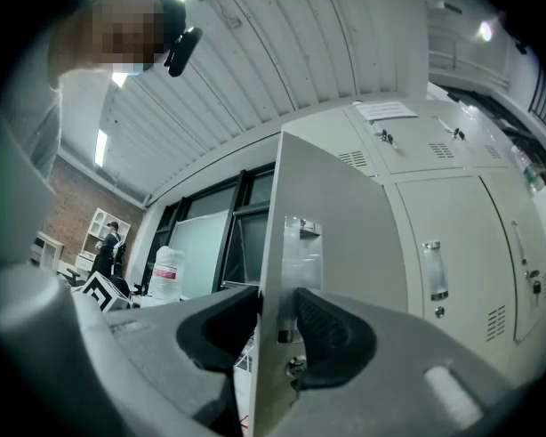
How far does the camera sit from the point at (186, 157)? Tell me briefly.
The z-distance from the camera to the point at (186, 157) is 2.053 meters.
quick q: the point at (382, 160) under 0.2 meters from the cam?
no
